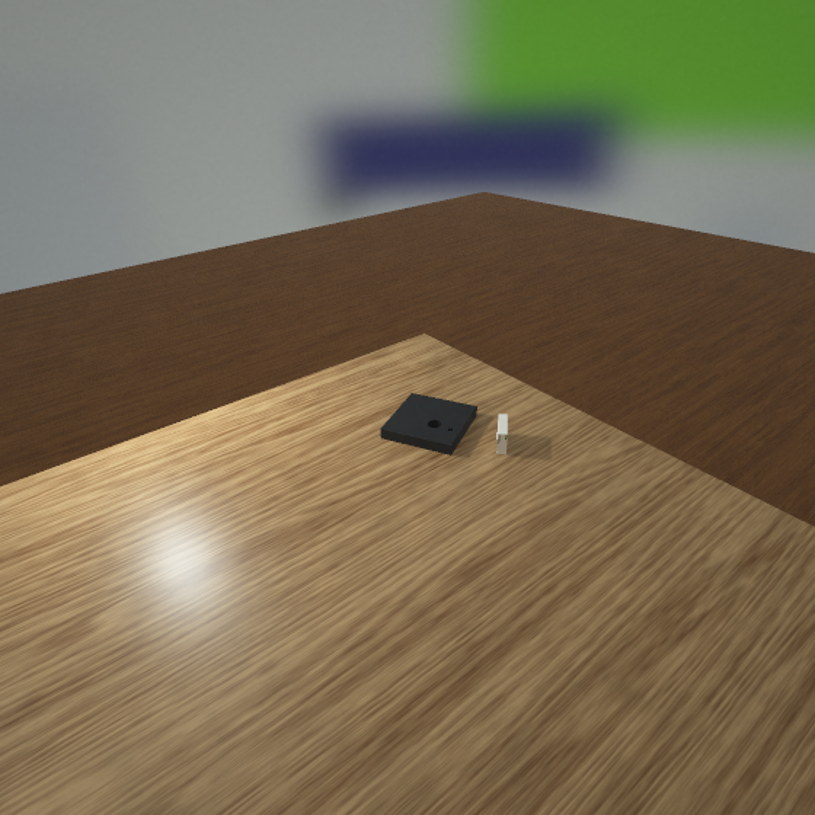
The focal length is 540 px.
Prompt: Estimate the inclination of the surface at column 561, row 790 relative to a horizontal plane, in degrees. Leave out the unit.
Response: 0

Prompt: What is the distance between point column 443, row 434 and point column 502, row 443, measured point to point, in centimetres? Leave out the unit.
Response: 9

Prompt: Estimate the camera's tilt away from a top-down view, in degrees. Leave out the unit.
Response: 58

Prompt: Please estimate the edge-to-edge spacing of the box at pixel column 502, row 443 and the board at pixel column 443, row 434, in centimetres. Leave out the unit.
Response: 5

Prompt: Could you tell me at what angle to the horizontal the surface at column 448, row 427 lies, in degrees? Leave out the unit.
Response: 1

